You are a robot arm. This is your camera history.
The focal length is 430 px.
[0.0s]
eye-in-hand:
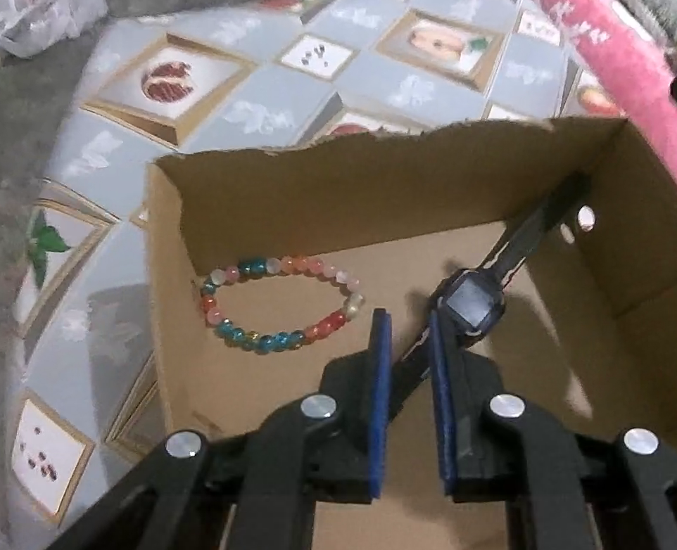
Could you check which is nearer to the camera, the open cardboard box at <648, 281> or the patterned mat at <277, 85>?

The open cardboard box.

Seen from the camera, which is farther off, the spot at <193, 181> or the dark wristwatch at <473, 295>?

The dark wristwatch at <473, 295>.

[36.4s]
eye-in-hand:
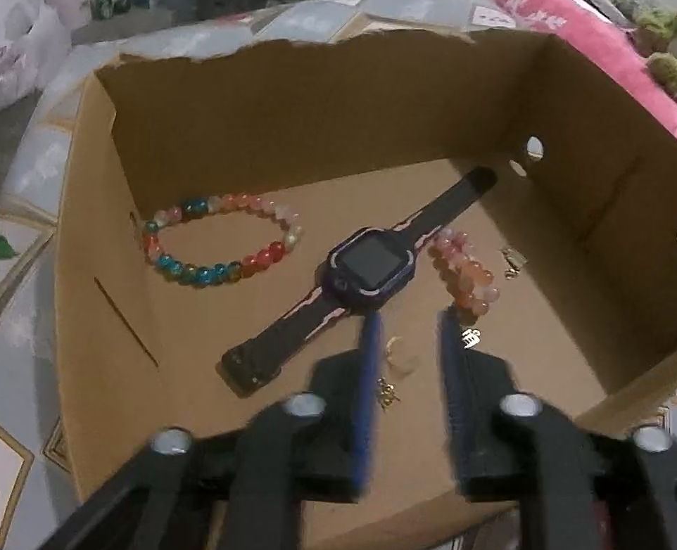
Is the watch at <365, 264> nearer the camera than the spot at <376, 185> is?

Yes.

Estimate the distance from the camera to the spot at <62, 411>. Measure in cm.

8.9 cm.

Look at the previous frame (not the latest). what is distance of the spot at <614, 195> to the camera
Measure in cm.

26.5 cm.

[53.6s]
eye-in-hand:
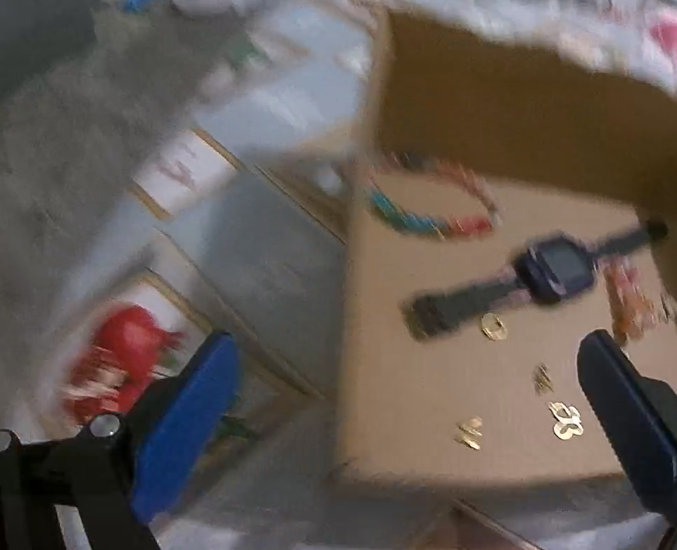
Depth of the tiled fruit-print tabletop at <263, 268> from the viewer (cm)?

23.1 cm.

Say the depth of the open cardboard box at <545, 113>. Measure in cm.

22.9 cm.

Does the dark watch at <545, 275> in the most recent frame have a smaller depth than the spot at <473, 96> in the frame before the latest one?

Yes.

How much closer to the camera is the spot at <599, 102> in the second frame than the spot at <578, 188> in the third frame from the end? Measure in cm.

6.0 cm.

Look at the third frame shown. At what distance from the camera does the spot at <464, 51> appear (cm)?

20.6 cm.

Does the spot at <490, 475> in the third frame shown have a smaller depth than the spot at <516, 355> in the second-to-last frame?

Yes.

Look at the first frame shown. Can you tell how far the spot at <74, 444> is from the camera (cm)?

21.8 cm.

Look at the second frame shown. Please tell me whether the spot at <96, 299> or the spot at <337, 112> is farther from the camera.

The spot at <337, 112>.

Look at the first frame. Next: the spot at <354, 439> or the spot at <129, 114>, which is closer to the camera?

The spot at <354, 439>.

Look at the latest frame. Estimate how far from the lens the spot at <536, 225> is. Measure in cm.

26.0 cm.

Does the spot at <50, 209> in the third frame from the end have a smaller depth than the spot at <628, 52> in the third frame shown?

Yes.

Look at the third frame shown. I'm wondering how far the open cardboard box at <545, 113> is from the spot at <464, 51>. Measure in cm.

6.8 cm.

